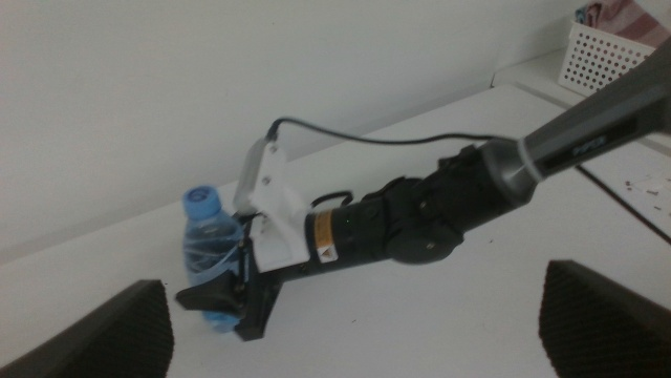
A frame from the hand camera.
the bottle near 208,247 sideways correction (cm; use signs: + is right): -12
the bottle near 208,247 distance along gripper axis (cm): 27
